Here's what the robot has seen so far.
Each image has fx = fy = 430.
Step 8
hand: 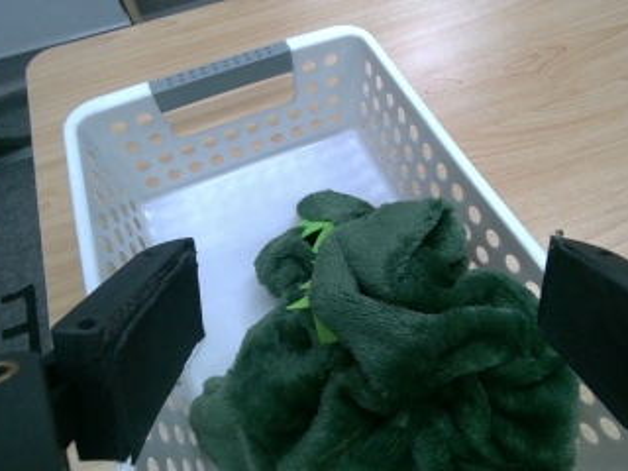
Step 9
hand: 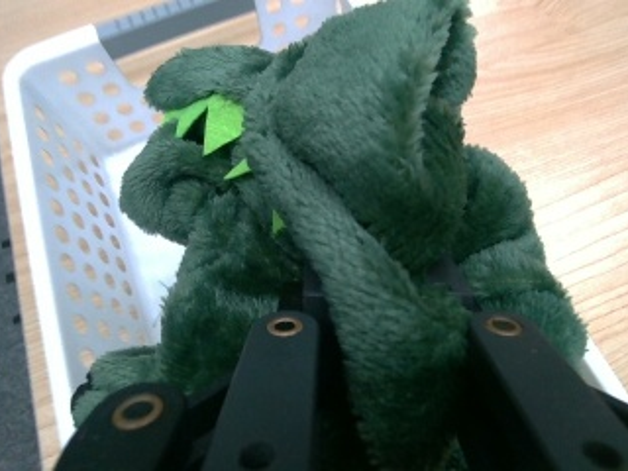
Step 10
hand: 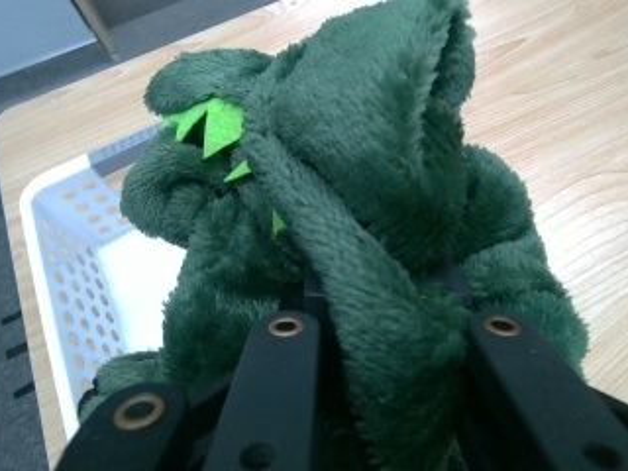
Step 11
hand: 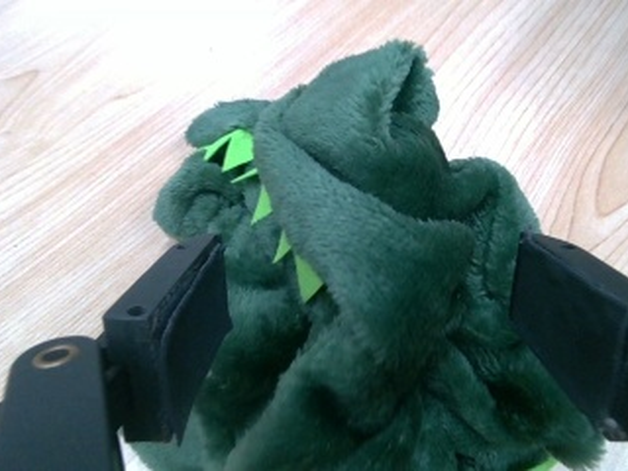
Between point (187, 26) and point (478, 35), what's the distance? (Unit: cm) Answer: around 16.5 centimeters
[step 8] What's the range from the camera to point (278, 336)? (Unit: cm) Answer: around 18.5 centimeters
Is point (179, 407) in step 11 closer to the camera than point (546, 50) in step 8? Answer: yes
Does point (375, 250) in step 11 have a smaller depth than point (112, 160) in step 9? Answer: yes
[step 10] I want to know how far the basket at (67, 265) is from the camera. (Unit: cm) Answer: around 27.2 centimeters
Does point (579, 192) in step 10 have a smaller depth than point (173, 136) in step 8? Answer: no
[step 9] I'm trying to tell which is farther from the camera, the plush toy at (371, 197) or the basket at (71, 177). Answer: the basket
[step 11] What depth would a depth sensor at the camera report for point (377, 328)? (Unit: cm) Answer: around 7.8 centimeters
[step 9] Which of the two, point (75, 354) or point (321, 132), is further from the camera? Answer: point (75, 354)
